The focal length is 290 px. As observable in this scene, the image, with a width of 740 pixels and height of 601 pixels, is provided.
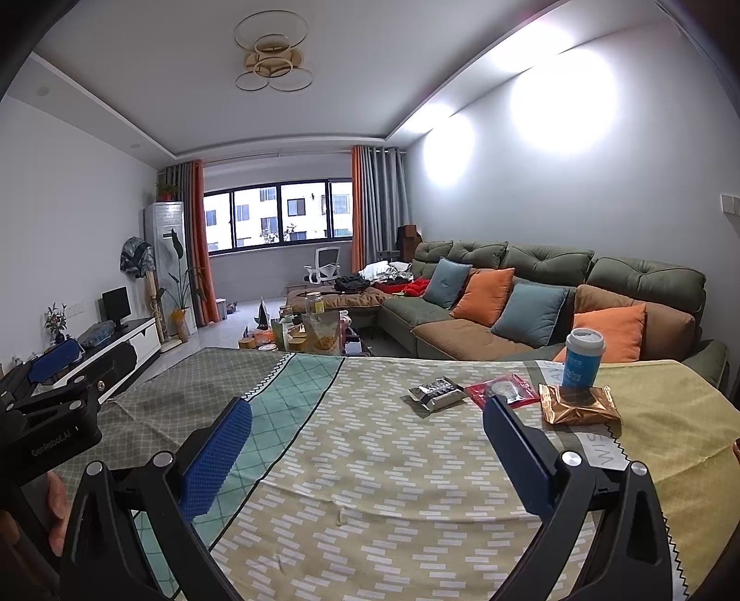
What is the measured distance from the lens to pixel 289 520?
164 mm

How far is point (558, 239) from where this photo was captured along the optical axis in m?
1.521

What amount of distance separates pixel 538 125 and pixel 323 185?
11.807 feet

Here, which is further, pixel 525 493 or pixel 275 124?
pixel 275 124

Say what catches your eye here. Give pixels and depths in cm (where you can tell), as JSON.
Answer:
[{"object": "silver-black wrapper", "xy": [437, 392], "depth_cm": 32.0}, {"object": "red packet", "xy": [504, 391]}, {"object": "blue cup", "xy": [582, 363], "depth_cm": 27.3}, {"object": "gold foil pouch", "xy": [581, 406], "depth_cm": 23.7}]

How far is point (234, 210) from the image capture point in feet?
13.418

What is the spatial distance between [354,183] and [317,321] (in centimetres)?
293.8

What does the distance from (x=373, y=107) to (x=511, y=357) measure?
107.74 inches

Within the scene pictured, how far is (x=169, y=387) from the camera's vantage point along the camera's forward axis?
1.094 feet

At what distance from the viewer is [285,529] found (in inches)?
6.14

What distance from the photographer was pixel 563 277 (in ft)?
4.175

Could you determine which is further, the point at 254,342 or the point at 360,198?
the point at 360,198

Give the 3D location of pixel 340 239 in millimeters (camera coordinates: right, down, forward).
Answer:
(-432, -1309, 4597)

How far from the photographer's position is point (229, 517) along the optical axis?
15.8 cm

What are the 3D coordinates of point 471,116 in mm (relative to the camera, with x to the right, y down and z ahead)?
(1032, -1973, 2111)

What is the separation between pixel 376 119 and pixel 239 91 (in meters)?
1.621

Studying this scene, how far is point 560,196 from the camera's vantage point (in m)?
1.432

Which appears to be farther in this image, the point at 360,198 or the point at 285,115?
the point at 360,198
